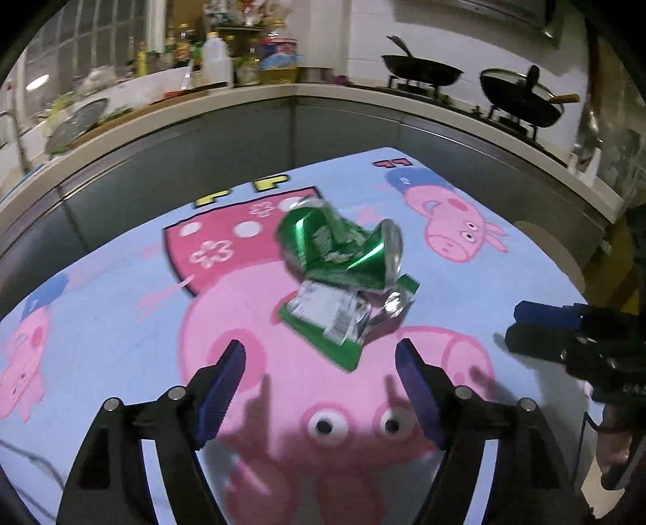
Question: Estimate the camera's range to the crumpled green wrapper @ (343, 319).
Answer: About 0.16 m.

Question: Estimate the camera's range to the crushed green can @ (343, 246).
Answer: About 0.19 m.

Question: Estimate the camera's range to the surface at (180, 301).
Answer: About 0.19 m.

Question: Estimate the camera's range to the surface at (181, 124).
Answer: About 0.43 m.

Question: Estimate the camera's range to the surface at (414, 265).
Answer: About 0.23 m.

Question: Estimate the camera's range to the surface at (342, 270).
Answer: About 0.17 m.

